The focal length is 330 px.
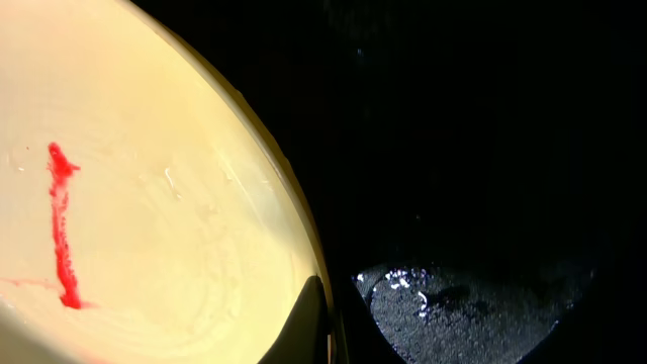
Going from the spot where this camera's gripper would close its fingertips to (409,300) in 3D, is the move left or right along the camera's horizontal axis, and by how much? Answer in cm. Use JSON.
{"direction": "right", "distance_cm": 2.8}

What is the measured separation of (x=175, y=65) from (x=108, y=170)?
49 millimetres

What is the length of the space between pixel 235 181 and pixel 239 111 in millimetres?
22

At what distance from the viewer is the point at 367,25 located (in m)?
0.08

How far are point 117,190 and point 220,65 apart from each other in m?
0.06

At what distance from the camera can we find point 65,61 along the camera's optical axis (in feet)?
0.35

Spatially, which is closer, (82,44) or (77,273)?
(82,44)

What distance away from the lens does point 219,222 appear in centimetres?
11.2

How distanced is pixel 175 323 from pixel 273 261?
5.8cm

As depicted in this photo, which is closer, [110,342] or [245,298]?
[245,298]

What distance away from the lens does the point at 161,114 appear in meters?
0.10

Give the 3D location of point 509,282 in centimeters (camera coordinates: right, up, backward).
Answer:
(5.3, -2.8, -9.1)

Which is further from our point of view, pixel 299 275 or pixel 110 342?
pixel 110 342

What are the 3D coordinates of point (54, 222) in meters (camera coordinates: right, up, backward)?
(-0.110, -0.017, -0.134)

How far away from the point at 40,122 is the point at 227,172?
0.08 m

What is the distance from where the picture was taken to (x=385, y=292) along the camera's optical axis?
102 mm

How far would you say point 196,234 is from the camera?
0.12 metres

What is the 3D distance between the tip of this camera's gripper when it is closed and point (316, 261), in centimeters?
1.2

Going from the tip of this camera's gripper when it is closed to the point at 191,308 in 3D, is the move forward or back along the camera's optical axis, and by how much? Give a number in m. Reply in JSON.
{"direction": "forward", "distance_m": 0.033}

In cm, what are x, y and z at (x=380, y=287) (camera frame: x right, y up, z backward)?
(1.9, -3.3, -10.2)

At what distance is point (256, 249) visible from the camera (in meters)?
0.11

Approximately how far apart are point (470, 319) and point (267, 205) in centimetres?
7.0

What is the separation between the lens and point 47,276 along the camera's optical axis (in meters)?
0.14

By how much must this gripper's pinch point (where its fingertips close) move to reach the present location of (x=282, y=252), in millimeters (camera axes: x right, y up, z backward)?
(-12, 12, -12)

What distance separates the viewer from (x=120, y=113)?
0.11 metres
